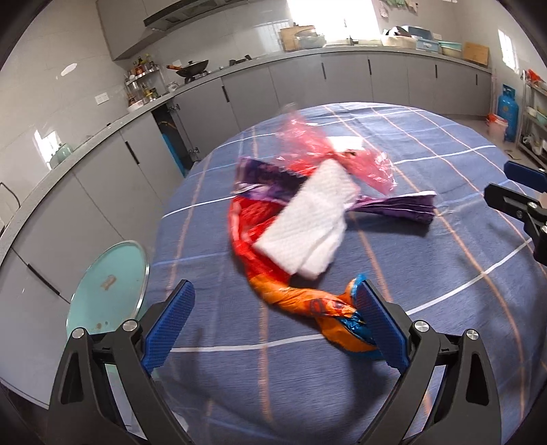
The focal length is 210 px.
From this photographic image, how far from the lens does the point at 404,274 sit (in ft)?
0.44

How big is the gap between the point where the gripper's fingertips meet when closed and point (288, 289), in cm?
1.3

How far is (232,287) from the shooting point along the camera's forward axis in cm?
16.0

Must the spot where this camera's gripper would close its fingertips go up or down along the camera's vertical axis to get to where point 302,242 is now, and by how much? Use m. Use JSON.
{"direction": "up", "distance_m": 0.023}

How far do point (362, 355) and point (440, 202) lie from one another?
176mm

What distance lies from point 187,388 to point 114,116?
2.09 meters

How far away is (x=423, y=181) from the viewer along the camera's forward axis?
0.655 feet

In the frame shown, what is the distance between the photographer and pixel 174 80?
166.7cm

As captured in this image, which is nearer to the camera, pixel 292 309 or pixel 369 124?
pixel 292 309

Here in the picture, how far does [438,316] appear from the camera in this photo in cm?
9.9

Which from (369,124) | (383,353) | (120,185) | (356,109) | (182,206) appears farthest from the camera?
(120,185)

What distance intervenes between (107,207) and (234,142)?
2.300 feet

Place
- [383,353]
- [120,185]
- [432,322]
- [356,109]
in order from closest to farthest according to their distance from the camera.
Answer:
[383,353] < [432,322] < [356,109] < [120,185]

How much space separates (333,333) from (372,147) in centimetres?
26.9

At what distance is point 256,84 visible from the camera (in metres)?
1.41

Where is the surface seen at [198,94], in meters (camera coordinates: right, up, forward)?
(-0.612, 1.056, 1.401)

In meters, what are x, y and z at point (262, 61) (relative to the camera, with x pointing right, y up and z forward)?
(-0.091, 1.256, 1.264)

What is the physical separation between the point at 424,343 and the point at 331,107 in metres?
0.49

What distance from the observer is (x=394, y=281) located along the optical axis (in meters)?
0.13

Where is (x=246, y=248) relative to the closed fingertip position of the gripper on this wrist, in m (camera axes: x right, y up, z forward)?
(-0.020, 0.017, 0.029)

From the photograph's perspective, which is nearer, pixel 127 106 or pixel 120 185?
pixel 120 185

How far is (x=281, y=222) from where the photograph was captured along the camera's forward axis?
15.3 cm

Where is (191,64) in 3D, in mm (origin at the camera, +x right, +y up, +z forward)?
(-721, 1403, 1350)

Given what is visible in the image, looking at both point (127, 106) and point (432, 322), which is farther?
point (127, 106)

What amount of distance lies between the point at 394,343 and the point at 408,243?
115 millimetres

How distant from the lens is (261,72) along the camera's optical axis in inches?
52.55

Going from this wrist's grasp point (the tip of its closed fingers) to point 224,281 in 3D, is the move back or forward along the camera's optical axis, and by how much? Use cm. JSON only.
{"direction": "forward", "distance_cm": 3.5}
